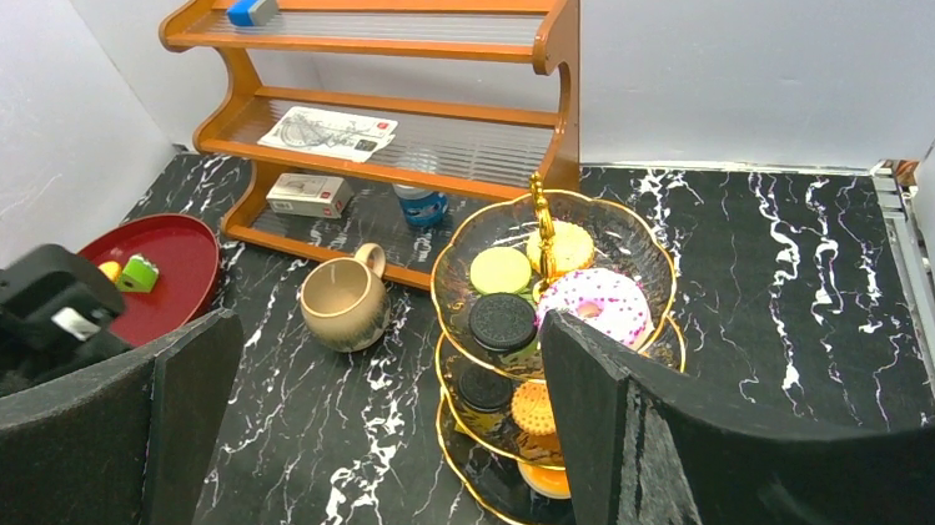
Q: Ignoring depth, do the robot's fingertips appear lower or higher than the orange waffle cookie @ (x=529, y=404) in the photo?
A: Higher.
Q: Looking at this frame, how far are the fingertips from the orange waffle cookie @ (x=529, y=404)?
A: 318 mm.
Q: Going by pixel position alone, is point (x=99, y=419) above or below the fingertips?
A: Below.
